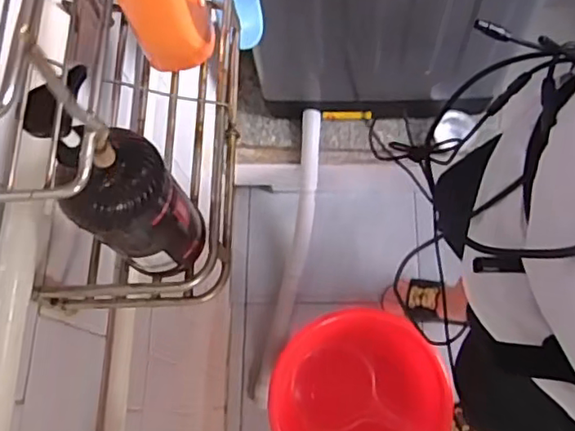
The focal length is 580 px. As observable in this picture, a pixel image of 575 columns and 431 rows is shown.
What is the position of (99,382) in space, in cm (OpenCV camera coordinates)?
(-19.0, 16.9, 59.9)

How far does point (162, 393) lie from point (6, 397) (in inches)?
20.57

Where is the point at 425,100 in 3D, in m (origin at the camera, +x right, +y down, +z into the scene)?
(0.283, -0.235, 1.183)

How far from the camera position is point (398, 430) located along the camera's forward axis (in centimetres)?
97.3

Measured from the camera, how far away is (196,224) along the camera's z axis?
495 mm

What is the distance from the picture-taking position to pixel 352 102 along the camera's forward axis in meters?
1.196

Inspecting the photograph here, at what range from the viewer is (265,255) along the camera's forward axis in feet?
4.348

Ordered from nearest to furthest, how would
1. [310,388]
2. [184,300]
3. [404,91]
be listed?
[184,300] → [310,388] → [404,91]

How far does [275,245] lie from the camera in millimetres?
1332

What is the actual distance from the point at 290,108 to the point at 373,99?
178 millimetres

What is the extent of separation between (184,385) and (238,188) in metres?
0.555

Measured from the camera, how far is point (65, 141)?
346mm

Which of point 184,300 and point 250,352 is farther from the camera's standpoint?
point 250,352

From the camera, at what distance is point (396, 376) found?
1.019 metres

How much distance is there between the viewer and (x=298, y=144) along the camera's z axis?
4.161 feet

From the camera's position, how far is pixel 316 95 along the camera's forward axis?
3.854 feet

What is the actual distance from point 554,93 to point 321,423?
0.714 metres

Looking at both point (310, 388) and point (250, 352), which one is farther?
point (250, 352)

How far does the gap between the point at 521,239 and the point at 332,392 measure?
0.654 m

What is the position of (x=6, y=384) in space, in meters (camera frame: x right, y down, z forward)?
(-0.181, 0.109, 0.384)

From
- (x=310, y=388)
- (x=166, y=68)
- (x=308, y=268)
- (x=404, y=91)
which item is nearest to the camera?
(x=166, y=68)

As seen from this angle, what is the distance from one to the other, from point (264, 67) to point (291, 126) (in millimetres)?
190

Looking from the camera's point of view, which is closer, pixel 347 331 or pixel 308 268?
pixel 347 331
